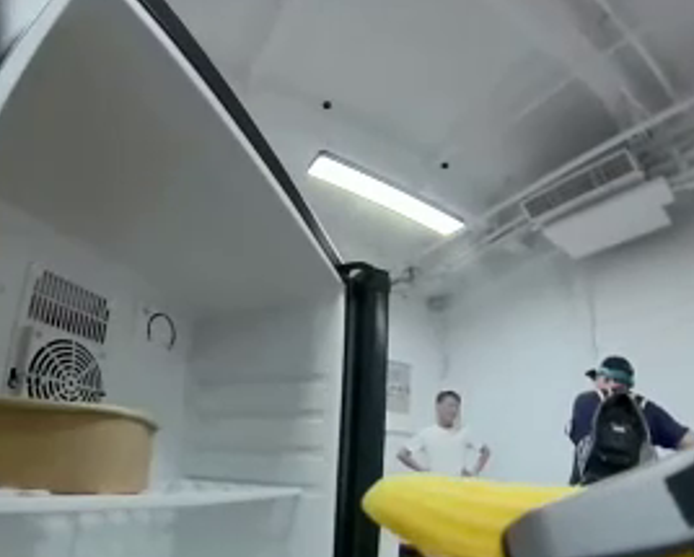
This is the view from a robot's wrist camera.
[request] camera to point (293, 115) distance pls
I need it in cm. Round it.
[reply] About 283 cm.
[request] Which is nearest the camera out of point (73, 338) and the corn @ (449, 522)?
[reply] The corn @ (449, 522).
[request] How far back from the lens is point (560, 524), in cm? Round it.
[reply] About 11 cm.
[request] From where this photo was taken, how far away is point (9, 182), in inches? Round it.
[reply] About 10 in.
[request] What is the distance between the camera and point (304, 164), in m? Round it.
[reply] About 3.26 m.
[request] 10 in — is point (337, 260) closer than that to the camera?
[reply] No.
